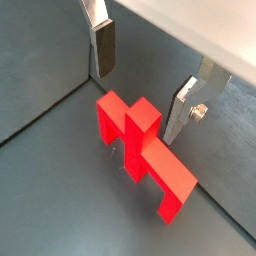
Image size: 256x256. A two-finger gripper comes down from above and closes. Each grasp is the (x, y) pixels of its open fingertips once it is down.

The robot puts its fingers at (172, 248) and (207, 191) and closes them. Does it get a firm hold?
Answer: No

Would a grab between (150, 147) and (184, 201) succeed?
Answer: No

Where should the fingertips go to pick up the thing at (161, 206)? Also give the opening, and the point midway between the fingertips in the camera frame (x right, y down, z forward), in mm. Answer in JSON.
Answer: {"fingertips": [[119, 146], [162, 126]], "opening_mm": 62, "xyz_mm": [22, 7, 204]}

